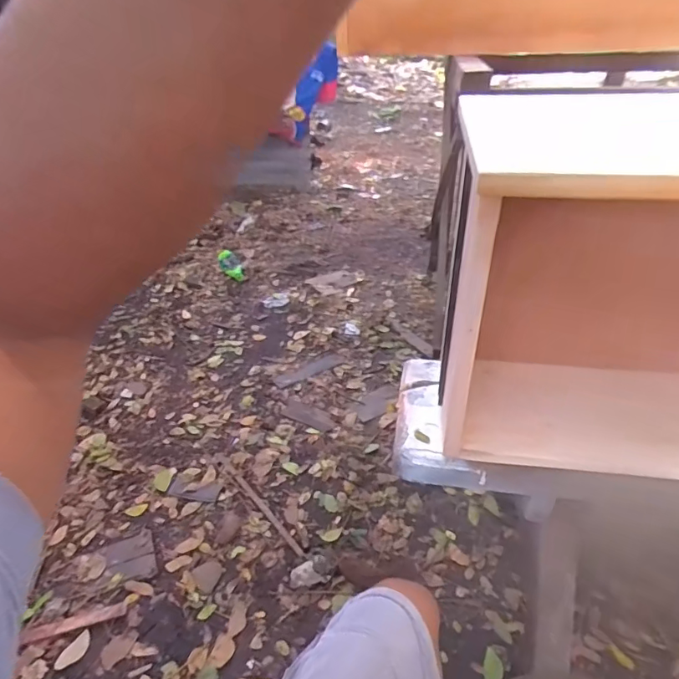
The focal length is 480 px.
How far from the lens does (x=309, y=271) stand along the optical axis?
186.3cm

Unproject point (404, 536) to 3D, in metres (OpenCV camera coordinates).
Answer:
(0.130, 0.395, 0.966)

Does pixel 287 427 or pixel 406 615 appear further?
pixel 287 427

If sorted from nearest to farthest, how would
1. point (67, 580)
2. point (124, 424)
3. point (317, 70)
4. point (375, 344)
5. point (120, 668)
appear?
point (120, 668), point (67, 580), point (124, 424), point (375, 344), point (317, 70)

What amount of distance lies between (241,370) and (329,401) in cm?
28.9

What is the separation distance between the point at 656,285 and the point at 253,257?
1.52 meters

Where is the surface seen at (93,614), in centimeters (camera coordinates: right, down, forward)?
(-41.8, 46.6, 81.7)

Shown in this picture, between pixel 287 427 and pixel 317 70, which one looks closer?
pixel 287 427

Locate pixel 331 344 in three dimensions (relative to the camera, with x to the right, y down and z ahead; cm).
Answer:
(-2.4, 1.4, 148.5)

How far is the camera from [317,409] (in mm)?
1263

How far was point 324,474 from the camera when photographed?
109.3 cm

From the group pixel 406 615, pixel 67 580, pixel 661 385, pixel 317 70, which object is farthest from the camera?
pixel 317 70

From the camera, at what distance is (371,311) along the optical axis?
5.394 ft

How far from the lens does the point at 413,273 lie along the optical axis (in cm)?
185.3

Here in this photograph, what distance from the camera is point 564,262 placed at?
65.9 centimetres

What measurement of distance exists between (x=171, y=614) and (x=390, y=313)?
3.448 feet

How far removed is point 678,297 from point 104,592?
1017 millimetres

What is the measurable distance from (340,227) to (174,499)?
146.0cm

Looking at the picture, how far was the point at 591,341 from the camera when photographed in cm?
68.5

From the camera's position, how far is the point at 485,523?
99.4 centimetres

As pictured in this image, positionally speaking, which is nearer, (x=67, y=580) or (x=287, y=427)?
(x=67, y=580)

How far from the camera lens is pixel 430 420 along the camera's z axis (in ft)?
2.19

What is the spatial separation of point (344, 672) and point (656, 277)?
617 mm
